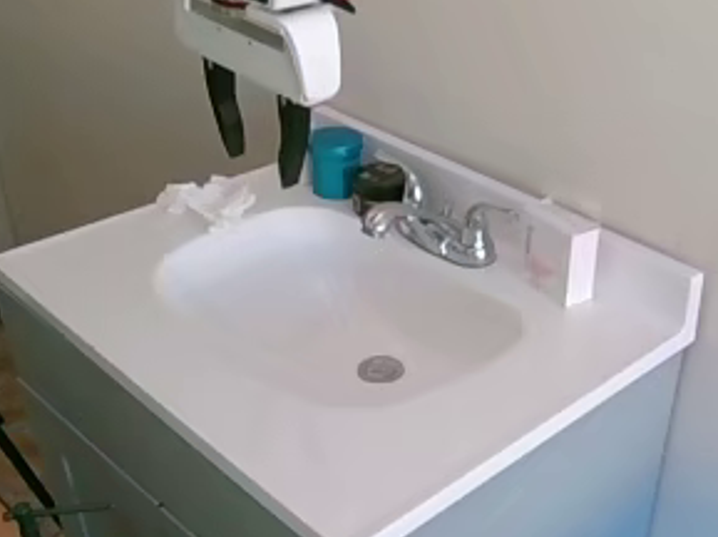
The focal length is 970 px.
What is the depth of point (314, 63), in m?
0.795
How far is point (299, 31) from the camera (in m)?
0.777
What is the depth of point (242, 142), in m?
0.949
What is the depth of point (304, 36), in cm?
78.1
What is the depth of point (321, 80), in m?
0.807
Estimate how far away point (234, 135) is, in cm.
93.8
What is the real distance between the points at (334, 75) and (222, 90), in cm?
15.0
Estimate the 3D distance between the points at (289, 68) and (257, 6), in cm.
5.3
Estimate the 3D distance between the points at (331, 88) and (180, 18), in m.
0.188
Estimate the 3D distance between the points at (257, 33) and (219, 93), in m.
0.106
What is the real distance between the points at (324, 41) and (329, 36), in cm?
0.7
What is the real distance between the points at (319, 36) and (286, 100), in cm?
7.3
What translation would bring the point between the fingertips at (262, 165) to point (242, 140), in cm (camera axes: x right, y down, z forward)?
-2.4, -2.8, 1.9
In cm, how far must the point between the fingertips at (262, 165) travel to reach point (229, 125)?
4.9
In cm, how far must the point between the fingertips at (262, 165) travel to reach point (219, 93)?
7.5
